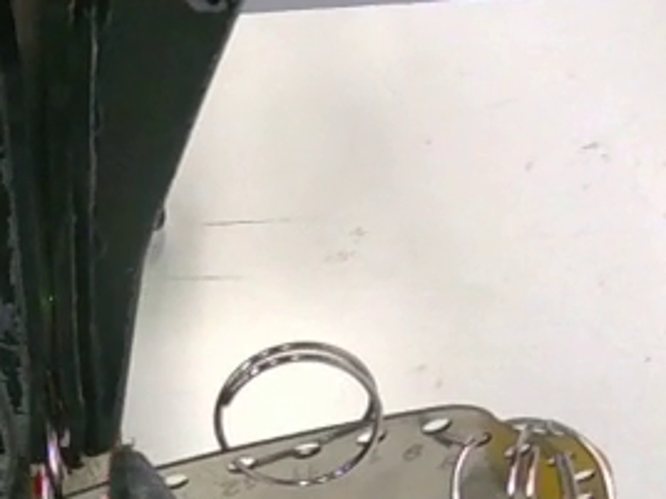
Point (344, 130) lies at roughly 630 millimetres from the camera.
Between point (95, 162) and point (446, 90), the one closer to the camera is point (95, 162).
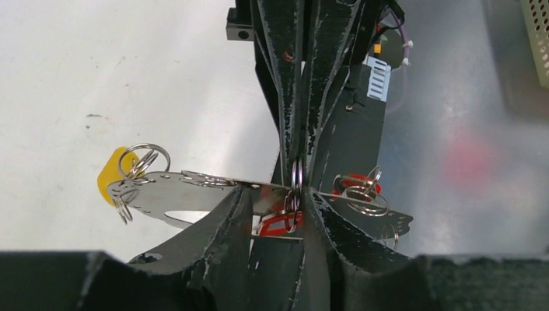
Point (80, 89) lies at roughly 422 millimetres from the camera.
Between point (238, 271) and point (489, 252), the one closer to the camera is point (238, 271).
